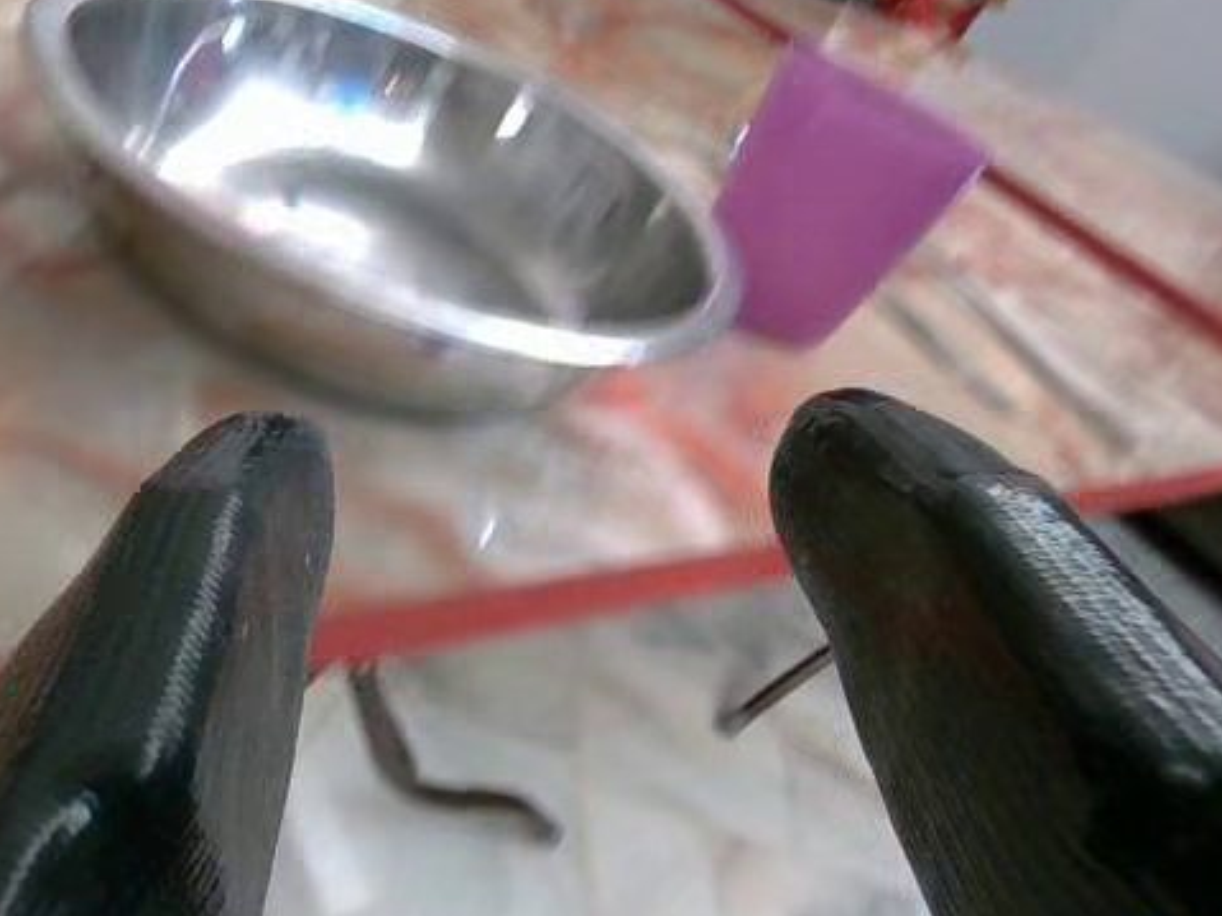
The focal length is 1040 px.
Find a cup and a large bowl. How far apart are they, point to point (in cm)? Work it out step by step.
Cup: pixel (838, 192), depth: about 30.1 cm
Large bowl: pixel (378, 179), depth: about 28.1 cm
Gap in the image plane: about 13.2 cm
Depth gap = 30.1 - 28.1 = 2.0 cm
Distance = sqrt(gap in the image plane^2 + depth gap^2) = sqrt(13.2^2 + 2.0^2) = 13.4 cm
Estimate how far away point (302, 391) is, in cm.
21.0
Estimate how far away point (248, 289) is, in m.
0.19
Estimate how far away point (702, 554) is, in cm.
22.5
